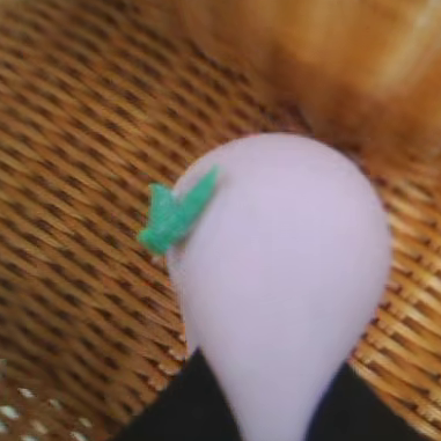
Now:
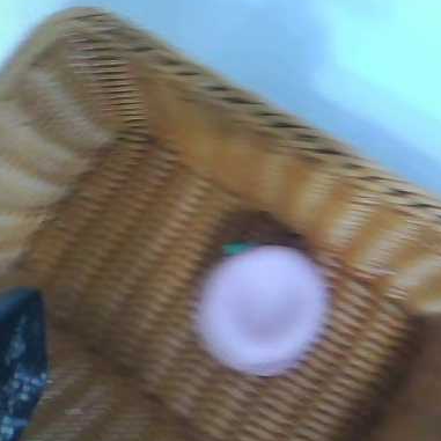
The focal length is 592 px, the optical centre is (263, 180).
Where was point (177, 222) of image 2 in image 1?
[136, 126]
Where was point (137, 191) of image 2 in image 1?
[62, 72]
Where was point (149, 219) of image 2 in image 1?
[86, 121]
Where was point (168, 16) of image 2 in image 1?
out of view
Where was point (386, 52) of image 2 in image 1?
out of view
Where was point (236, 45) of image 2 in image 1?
out of view
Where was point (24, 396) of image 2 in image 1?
on the gripper
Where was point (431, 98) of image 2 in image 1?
out of view
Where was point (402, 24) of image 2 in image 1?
out of view
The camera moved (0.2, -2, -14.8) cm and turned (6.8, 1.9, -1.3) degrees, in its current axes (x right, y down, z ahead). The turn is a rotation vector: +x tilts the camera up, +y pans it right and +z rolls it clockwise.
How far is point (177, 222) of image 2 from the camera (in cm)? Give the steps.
Match in image 1: (136, 126)
Lens distortion: small
Corrected for the turn = (136, 126) rotated by (-6.8, -1.9, 1.3) degrees = (116, 193)
Parallax in x = 116 − 177 = -61 px
Pixels from centre = 116 − 263 = -147 px
Depth = (focal length × move right − pixels from centre × move ahead) / parallax = (592 × 0.2 − (-147) × (-14.8)) / (-61) = (118.4 − 2175.6) / (-61) = -2057.2 / (-61) = 33.7 cm
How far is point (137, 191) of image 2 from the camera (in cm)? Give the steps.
Match in image 1: (62, 72)
Lens distortion: small
Corrected for the turn = (62, 72) rotated by (-6.8, -1.9, 1.3) degrees = (45, 138)
Parallax in x = 45 − 137 = -92 px
Pixels from centre = 45 − 263 = -218 px
Depth = (focal length × move right − pixels from centre × move ahead) / parallax = (592 × 0.2 − (-218) × (-14.8)) / (-92) = (118.4 − 3226.4) / (-92) = -3108 / (-92) = 33.8 cm
